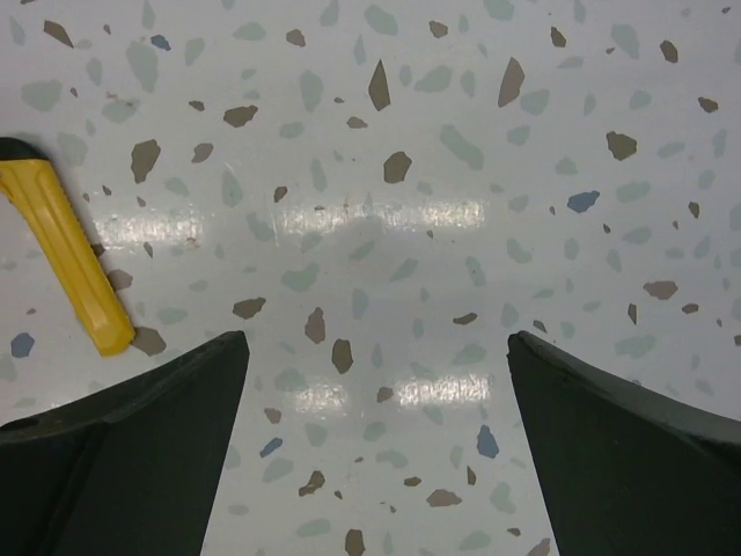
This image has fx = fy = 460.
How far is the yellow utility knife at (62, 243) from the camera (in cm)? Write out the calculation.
True size ≈ 2.3 cm
Edges: (45, 254), (85, 231)
Size in the image = √((85 - 45)² + (254 - 231)²) = 46 px
Distance = focal length · true size / size in the image = 460 · 2.3 / 46 = 23.0 cm
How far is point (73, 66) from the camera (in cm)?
24.4
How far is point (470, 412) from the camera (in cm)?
27.5
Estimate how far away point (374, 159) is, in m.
0.257
